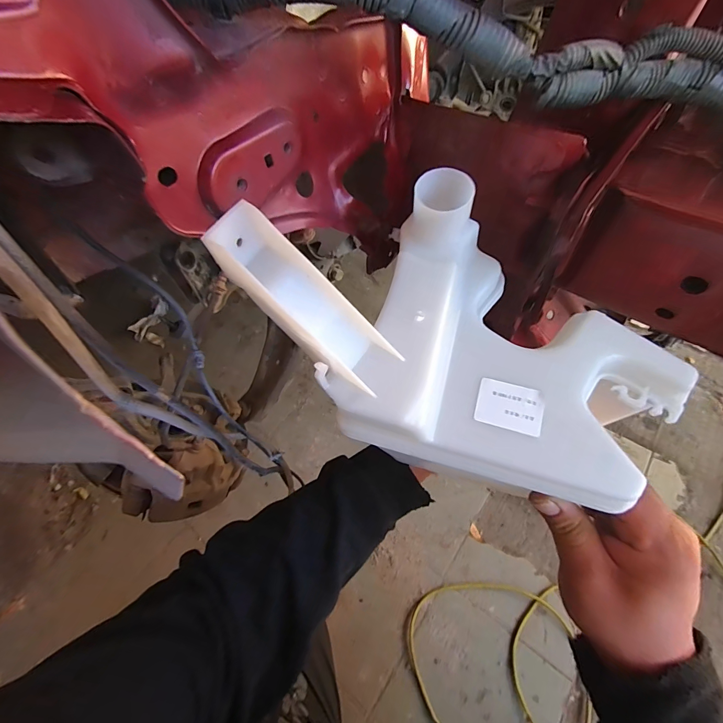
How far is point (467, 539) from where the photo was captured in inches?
35.47

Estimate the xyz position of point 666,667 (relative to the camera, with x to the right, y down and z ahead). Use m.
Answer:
(0.184, 0.185, 0.220)

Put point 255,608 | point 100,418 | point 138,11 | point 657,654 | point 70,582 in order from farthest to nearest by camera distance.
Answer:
1. point 70,582
2. point 255,608
3. point 657,654
4. point 138,11
5. point 100,418

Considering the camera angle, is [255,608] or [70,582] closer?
[255,608]

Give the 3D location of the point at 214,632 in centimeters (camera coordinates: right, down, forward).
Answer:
(-11.9, 21.9, 29.4)

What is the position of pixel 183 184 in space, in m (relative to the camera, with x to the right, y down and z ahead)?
(-0.094, -0.093, 0.192)

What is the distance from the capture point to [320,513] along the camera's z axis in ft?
1.173

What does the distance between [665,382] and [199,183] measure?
12.14 inches

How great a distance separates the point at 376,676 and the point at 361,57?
3.331ft

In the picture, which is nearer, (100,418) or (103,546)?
(100,418)

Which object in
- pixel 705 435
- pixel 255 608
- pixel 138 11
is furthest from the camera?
pixel 705 435

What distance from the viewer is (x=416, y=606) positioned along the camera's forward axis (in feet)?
2.736

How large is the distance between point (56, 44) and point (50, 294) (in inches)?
3.66

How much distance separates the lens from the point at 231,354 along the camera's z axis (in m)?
1.305

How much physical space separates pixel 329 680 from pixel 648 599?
0.441 metres

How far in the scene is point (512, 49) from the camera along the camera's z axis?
0.182 meters

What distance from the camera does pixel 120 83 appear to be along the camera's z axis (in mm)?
148

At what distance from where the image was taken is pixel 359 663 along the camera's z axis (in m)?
0.786

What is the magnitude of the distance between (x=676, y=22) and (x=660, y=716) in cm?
39.9

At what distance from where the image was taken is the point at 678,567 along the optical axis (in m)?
0.220

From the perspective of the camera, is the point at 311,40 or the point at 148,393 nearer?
the point at 311,40

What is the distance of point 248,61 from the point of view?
181mm

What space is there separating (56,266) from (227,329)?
65.3 centimetres
